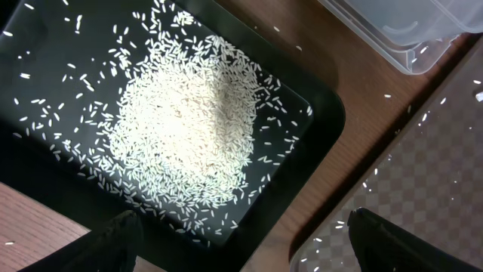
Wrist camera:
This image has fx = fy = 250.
Prompt: how far do the fingers have to go forward to get to the black tray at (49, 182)
Response: about 0.086 meters

Prompt: left or right for the black tray
Response: left

